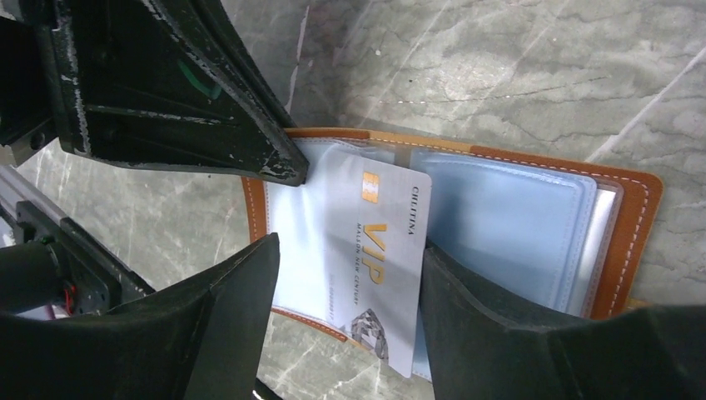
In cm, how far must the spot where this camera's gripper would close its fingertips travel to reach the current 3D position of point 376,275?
1.9

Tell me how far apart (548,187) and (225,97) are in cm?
11.6

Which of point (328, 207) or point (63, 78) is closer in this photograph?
point (63, 78)

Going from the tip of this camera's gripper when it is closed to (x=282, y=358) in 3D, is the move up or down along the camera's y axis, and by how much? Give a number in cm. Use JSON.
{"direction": "down", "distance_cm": 7.7}

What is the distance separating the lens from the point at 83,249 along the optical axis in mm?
338

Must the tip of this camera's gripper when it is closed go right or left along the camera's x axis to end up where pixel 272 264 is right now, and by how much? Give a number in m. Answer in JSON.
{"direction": "left", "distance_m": 0.028}

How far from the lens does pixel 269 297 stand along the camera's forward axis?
0.136 metres

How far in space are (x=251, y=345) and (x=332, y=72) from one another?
4.66 inches

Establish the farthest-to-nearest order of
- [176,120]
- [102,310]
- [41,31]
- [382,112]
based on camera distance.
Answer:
[102,310] → [382,112] → [176,120] → [41,31]

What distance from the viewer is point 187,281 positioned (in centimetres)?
9.6

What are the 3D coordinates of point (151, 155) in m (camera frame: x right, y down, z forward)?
(-0.080, -0.016, 0.138)

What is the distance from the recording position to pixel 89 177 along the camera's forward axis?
0.315m

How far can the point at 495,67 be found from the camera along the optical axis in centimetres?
13.0

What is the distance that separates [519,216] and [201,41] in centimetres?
12.1

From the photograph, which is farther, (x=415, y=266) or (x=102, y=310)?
(x=102, y=310)

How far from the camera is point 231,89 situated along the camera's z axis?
0.126 meters

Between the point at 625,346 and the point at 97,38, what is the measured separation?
0.478 feet

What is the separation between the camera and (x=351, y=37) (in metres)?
0.158

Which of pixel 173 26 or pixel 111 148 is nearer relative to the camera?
pixel 173 26

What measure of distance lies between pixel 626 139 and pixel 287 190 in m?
0.135

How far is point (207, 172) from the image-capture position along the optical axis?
14.7 cm

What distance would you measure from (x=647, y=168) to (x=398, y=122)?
87 mm

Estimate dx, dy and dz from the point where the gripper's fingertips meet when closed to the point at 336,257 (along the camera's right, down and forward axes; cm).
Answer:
(-0.5, 0.8, 1.5)

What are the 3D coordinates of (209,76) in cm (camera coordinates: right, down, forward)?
(-5.2, -4.2, 12.5)

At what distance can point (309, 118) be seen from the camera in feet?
0.581

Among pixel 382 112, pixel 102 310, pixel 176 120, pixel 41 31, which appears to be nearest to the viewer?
pixel 41 31

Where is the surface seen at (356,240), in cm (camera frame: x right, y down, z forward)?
(-0.1, 1.8, 15.4)
